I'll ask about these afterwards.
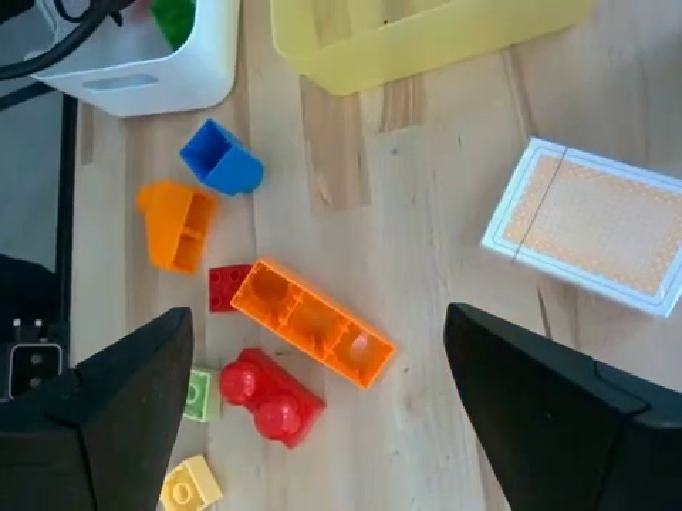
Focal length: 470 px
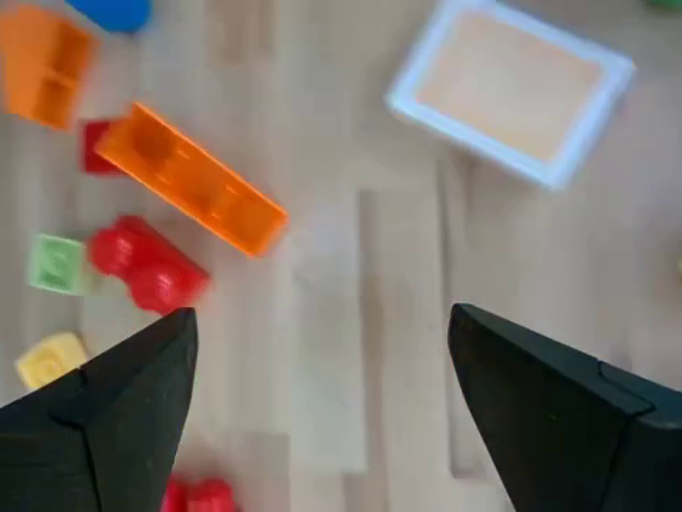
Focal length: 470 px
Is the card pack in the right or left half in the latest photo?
right
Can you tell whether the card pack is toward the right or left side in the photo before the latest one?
right
